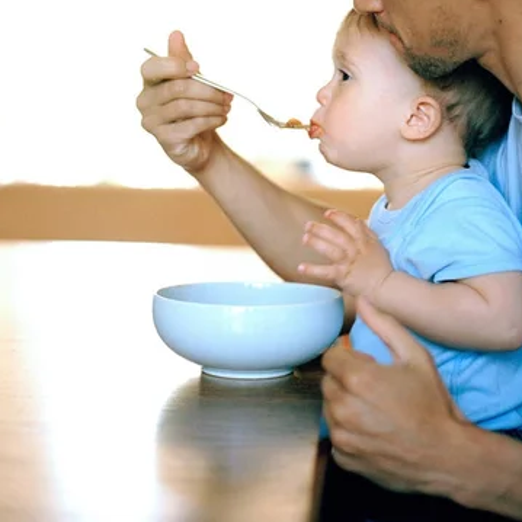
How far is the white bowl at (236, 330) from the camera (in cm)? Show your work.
Edges: (152, 318), (344, 318)
Physical span ≈ 18.2 cm
Apparent span = 344 - 152 = 192 px
Focal length ≈ 1130 px
Depth = focal length × physical span / apparent span = 1130 × 18.2 / 192 = 107.1 cm
